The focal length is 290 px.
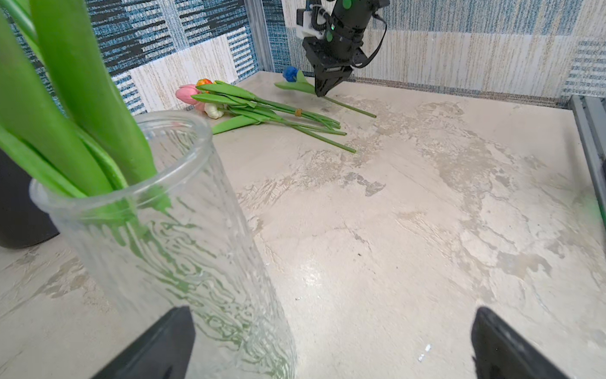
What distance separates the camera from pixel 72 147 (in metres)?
0.108

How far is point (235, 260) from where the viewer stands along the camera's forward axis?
0.154 metres

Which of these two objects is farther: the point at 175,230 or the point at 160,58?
the point at 160,58

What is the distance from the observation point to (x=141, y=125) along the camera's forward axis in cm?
15.4

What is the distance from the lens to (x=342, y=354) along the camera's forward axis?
25.1cm

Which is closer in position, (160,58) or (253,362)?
(253,362)

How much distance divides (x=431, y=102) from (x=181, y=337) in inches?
22.28

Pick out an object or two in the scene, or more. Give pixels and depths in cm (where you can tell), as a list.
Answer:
- blue tulip [290, 73]: 63.8 cm
- clear glass vase [165, 221]

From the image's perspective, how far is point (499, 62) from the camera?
517 millimetres

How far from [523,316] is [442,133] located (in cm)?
28.9

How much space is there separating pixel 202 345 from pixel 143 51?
0.595m

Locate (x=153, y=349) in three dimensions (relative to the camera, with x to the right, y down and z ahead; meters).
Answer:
(-0.037, 0.037, 0.081)

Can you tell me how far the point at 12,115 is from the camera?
94mm

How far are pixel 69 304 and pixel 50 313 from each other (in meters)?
0.016

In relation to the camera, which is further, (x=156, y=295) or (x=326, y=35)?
(x=326, y=35)

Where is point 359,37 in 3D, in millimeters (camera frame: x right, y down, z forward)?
(88, -221, 423)

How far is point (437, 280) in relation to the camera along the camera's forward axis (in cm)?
28.0

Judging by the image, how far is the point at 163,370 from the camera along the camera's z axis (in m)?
0.085
